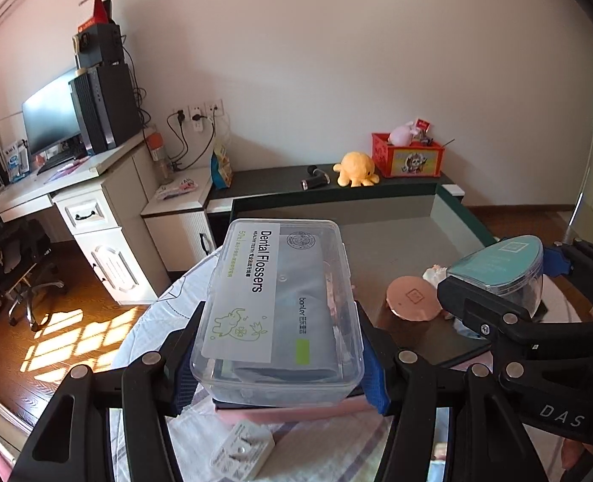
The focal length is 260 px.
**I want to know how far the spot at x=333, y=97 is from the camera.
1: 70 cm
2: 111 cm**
2

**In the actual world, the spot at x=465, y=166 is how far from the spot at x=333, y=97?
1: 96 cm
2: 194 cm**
1

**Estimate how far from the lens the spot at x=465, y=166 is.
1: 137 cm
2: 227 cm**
1

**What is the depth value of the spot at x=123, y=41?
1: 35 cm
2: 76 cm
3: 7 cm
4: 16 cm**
2

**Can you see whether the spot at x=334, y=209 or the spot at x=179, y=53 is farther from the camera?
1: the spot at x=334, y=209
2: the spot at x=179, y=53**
2

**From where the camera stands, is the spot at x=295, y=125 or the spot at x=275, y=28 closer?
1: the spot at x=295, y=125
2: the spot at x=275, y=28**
2

